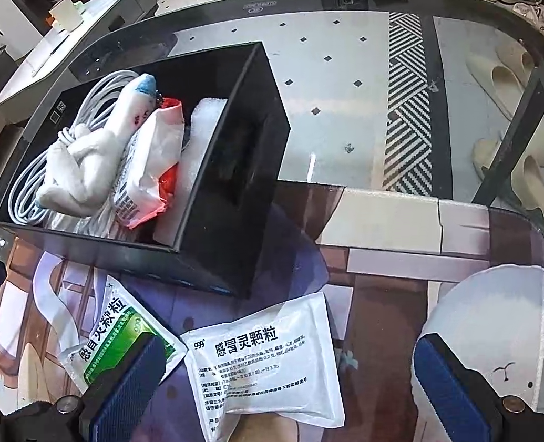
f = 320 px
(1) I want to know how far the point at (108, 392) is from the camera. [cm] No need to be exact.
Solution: 7 cm
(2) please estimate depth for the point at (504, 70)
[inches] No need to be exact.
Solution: 25 in
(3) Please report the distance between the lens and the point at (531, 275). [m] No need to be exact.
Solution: 0.13 m
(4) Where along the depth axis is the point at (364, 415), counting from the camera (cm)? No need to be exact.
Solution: 13 cm
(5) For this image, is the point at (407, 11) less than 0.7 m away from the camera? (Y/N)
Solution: Y
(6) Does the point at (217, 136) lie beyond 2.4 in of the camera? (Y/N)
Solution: Y
